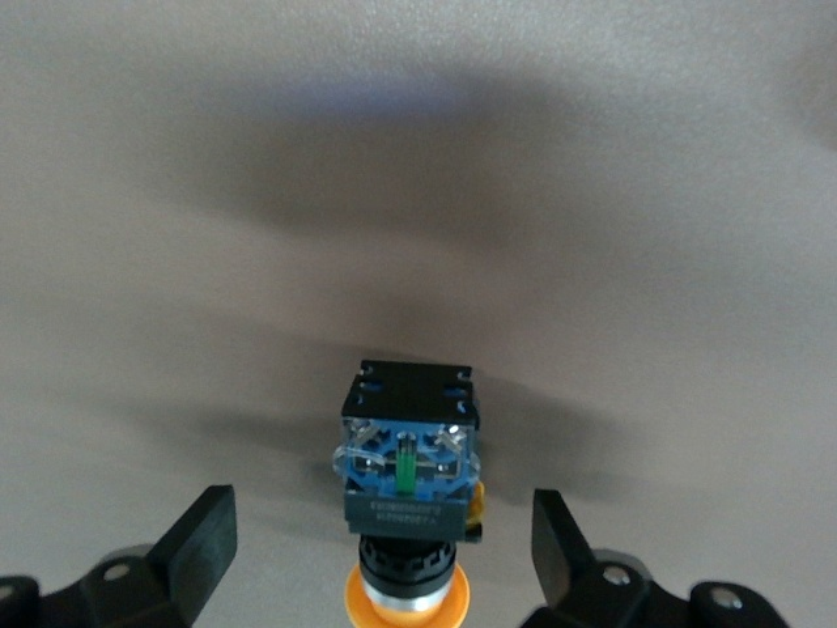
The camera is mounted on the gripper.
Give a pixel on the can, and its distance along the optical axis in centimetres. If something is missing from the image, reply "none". none
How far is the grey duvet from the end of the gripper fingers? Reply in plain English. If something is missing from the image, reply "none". none
